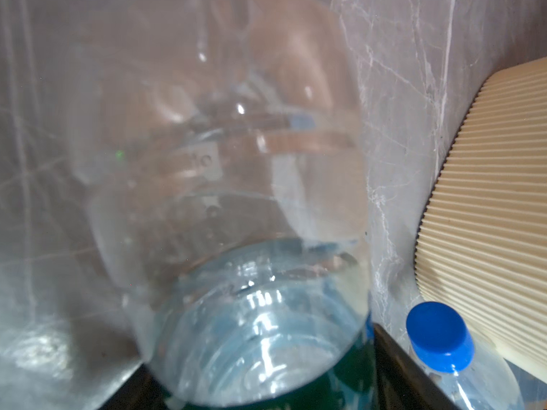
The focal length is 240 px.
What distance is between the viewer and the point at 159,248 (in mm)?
86

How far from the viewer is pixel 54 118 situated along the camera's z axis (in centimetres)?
7.1

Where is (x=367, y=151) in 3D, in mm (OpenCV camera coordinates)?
(53, -28, 134)

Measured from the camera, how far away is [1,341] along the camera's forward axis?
74mm

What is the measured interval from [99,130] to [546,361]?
241mm

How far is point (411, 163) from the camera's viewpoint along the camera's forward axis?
0.154 meters

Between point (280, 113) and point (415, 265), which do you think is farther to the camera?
point (415, 265)

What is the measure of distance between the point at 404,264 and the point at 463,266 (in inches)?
1.32

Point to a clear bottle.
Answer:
(227, 220)

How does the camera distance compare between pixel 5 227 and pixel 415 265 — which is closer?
pixel 5 227

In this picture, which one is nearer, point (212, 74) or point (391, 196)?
point (212, 74)

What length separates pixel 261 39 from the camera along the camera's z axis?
0.096m

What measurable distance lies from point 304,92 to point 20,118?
0.317ft

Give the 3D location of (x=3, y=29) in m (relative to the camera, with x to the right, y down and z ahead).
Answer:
(-0.070, -0.043, 0.064)

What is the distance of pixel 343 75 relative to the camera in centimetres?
11.8

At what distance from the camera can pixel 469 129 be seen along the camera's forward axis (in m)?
0.167

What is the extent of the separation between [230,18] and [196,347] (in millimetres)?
105

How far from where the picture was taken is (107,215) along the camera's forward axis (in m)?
0.081
